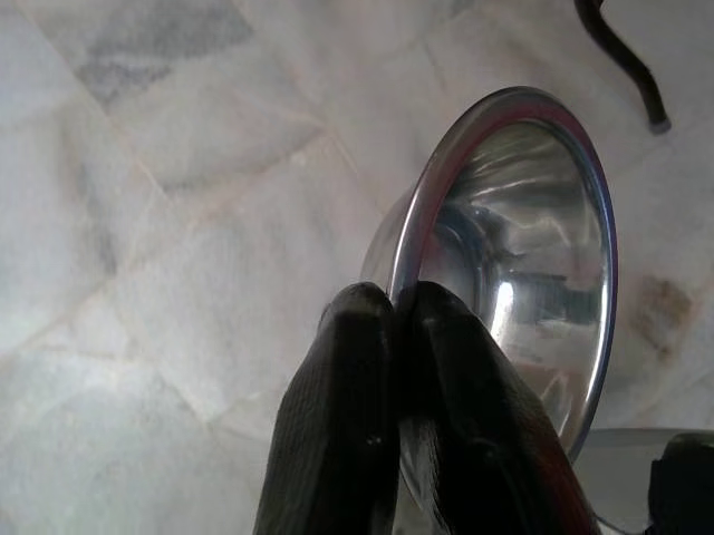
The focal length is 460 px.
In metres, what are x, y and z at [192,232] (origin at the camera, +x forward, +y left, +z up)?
(0.657, 0.245, 0.052)

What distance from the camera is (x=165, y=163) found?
2.165 ft

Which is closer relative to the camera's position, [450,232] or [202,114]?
[450,232]

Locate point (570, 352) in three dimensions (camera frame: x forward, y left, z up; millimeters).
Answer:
(178, -83, -34)

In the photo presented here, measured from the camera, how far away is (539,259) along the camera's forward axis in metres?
0.181

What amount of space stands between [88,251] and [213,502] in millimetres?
403

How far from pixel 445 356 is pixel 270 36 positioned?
72.0 centimetres

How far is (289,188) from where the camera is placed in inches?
26.12

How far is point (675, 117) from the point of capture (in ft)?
2.463

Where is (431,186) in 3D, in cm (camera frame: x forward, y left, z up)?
(9.4, -1.5, 1.7)

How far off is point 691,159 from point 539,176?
29.76 inches

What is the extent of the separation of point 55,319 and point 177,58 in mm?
421

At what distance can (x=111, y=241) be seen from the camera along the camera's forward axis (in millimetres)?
653

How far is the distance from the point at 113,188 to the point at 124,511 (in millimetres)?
461

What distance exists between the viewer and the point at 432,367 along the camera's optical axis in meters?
0.069

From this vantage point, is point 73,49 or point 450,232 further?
point 73,49

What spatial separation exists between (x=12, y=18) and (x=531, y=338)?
85.2 cm

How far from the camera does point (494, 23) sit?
71.9 cm

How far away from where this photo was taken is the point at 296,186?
664 mm

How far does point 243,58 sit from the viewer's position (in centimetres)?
67.1
